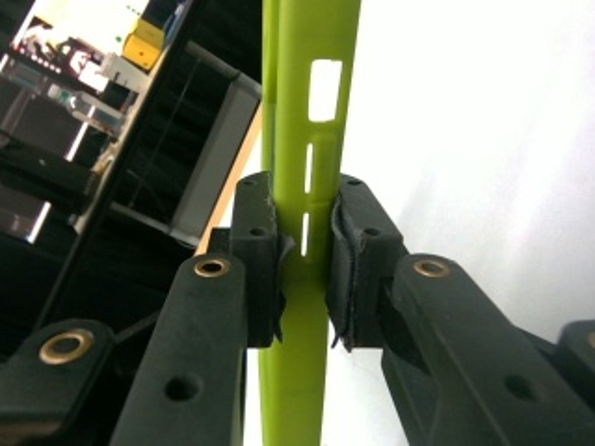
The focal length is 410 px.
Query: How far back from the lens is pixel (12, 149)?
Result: 1091 millimeters.
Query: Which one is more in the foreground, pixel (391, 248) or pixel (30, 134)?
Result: Pixel (391, 248).
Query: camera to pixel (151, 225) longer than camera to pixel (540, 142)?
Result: Yep.
